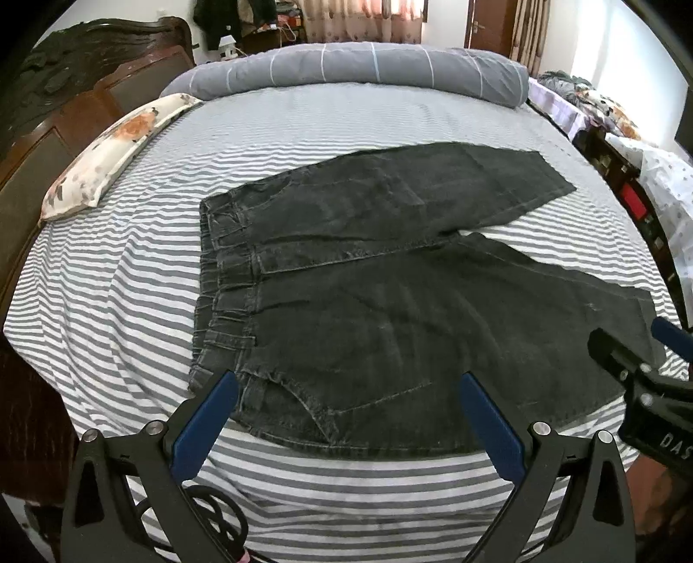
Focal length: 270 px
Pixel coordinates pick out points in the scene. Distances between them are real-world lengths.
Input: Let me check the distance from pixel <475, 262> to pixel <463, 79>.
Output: around 86.9 cm
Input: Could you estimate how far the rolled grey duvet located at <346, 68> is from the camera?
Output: around 69.3 cm
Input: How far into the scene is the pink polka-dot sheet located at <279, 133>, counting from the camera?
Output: no pink polka-dot sheet in this image
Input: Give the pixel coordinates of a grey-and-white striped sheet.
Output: <129, 303>
